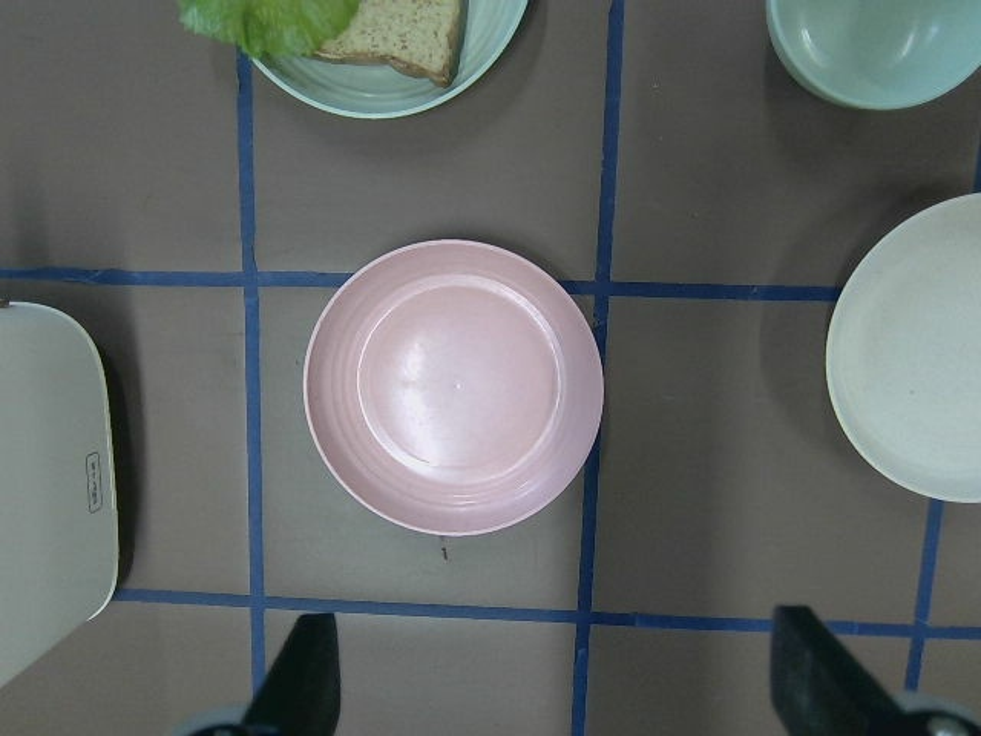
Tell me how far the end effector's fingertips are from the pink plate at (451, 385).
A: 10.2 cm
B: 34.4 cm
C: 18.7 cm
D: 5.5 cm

B

